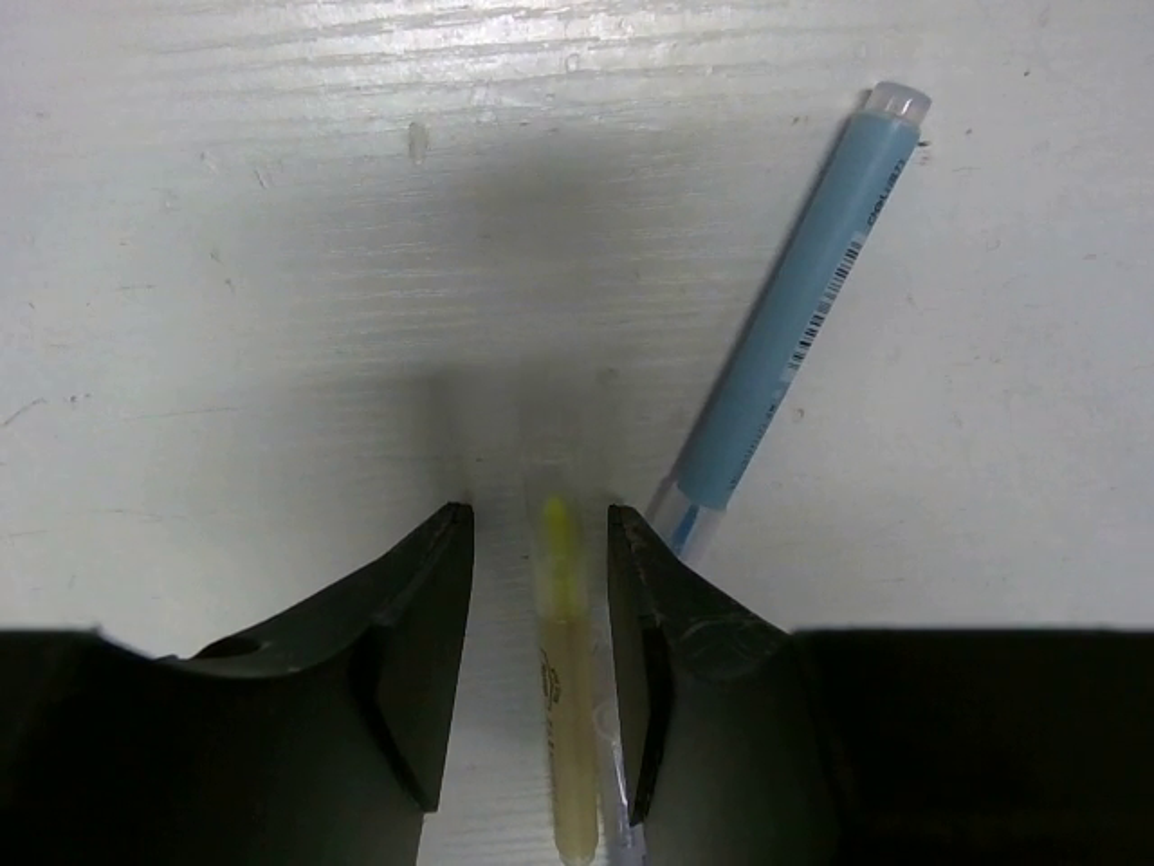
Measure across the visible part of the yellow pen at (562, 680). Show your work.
Real size ≈ 1.1 cm
Edges: (544, 682), (592, 679)
Apparent size = √((592 − 544)² + (682 − 679)²) = 48 px
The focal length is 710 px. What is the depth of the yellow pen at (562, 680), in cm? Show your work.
Depth = focal length × real size / apparent size = 710 × 1.1 / 48 = 16.3 cm
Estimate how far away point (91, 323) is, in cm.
13.1
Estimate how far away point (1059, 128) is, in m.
0.13
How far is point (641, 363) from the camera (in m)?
0.14
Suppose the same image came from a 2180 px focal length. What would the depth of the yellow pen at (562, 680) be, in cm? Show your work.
Depth = focal length × real size / apparent size = 2180 × 1.1 / 48 = 50.0 cm
